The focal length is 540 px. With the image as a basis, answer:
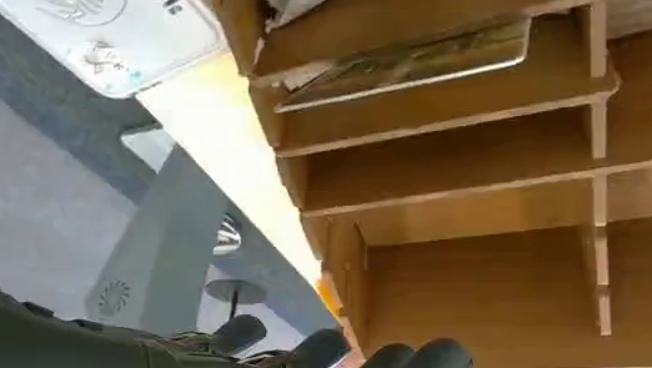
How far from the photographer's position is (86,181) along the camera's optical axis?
69.99 inches

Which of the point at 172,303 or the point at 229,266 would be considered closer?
the point at 172,303

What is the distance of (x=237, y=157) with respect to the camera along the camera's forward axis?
13.81 inches

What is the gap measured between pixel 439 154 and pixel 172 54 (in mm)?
125

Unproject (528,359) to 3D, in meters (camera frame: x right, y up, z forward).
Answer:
(0.080, -0.069, 0.209)

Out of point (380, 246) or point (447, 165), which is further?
point (380, 246)

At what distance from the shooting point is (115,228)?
6.754 ft

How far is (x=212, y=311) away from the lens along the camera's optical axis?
2821 millimetres

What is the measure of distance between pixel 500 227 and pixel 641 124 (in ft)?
0.279

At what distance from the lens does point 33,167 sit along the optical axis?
1.729 m

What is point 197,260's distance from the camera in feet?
4.561

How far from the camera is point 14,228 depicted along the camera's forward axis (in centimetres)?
211.7

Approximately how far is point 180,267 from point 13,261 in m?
1.530

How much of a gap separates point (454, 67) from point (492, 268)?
118mm

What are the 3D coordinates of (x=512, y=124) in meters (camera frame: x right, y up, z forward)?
(0.063, 0.020, 0.188)

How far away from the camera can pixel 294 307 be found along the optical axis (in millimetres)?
2644

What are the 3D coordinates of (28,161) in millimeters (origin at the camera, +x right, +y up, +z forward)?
(-956, 72, 1702)

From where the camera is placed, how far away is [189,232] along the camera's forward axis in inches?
53.86

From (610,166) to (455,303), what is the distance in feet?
0.307

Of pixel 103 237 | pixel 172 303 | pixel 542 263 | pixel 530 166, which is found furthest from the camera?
pixel 103 237

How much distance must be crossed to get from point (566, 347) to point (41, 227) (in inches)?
88.98

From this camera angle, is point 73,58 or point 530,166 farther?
point 73,58

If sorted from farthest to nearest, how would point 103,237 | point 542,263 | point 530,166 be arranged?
point 103,237, point 542,263, point 530,166
